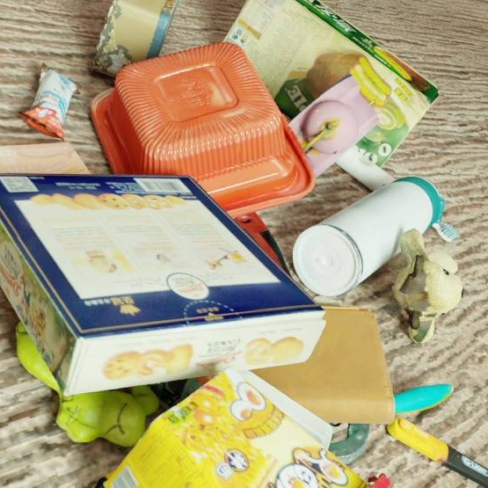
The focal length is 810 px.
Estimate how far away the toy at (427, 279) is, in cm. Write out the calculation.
Endpoints: (400, 236), (435, 329)
Actual size ~ 9.1 cm
Size in pixels = sqrt((435 - 400)**2 + (329 - 236)**2) = 99 px
Distance = focal length * actual size / size in pixels = 810 * 9.1 / 99 = 74.5 cm
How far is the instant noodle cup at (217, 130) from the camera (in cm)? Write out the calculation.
Endpoints: (109, 168), (285, 117)
Actual size ~ 15.9 cm
Size in pixels = sqrt((285 - 109)**2 + (168 - 117)**2) = 183 px
Distance = focal length * actual size / size in pixels = 810 * 15.9 / 183 = 70.4 cm
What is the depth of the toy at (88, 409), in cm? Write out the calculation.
Endpoints: (15, 339), (158, 409)
Actual size ~ 10.2 cm
Size in pixels = sqrt((158 - 15)**2 + (409 - 339)**2) = 159 px
Distance = focal length * actual size / size in pixels = 810 * 10.2 / 159 = 52.0 cm
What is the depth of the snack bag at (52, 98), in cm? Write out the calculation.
Endpoints: (63, 76), (39, 131)
Actual size ~ 5.5 cm
Size in pixels = sqrt((63 - 39)**2 + (131 - 76)**2) = 60 px
Distance = focal length * actual size / size in pixels = 810 * 5.5 / 60 = 74.2 cm
